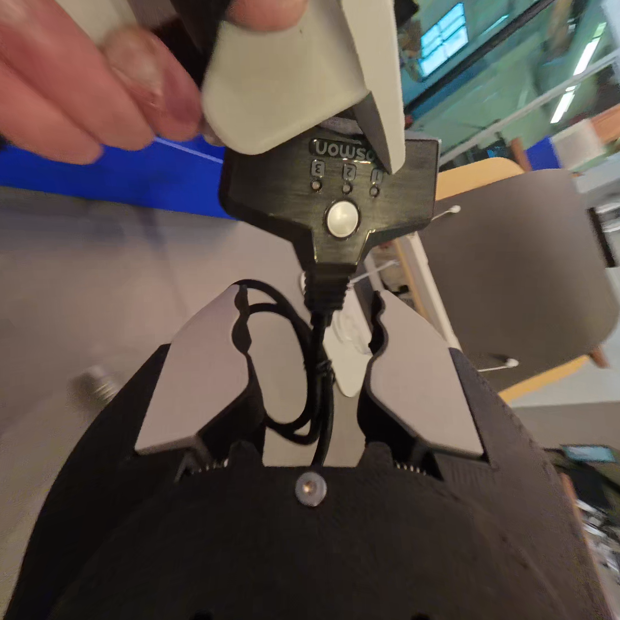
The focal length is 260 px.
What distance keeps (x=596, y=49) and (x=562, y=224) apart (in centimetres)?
478.4

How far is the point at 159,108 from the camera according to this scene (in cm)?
8.6

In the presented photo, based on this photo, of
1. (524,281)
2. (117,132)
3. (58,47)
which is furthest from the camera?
(524,281)

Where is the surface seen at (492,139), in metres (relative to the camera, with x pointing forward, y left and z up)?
(4.660, -3.266, 3.063)

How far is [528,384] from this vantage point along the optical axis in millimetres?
371

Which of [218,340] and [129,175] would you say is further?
[129,175]

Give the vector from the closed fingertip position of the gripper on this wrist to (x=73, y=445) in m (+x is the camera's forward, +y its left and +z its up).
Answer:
(0.033, 0.161, -0.102)

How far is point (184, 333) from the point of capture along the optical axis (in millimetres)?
93

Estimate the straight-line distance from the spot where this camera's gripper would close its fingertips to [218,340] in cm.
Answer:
6.6

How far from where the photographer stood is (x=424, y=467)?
6.2cm

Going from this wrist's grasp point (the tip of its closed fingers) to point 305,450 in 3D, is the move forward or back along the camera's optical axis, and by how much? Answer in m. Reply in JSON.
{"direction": "forward", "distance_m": 0.188}

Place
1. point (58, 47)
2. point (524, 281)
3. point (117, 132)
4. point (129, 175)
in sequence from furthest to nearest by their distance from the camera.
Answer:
point (524, 281)
point (129, 175)
point (117, 132)
point (58, 47)

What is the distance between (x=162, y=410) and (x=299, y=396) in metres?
0.30

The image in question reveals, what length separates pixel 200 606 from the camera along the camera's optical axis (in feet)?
0.12

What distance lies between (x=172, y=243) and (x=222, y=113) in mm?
237

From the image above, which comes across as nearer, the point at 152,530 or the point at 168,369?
the point at 152,530

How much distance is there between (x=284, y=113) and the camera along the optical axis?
7.9 centimetres

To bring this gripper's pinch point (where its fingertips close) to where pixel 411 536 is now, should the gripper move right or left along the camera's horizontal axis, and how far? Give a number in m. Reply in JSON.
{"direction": "right", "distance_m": 0.017}

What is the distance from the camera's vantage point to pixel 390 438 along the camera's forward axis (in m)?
0.07

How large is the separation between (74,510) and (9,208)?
248 mm

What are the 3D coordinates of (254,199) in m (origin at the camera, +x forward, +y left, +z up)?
(0.100, 0.021, 0.042)

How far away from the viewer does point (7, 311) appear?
173mm

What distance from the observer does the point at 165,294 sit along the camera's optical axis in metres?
0.26

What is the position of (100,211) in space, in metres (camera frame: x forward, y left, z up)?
(0.233, 0.188, 0.088)

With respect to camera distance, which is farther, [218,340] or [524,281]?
[524,281]

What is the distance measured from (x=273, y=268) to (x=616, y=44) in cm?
451.8

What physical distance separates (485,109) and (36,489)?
644.4 cm
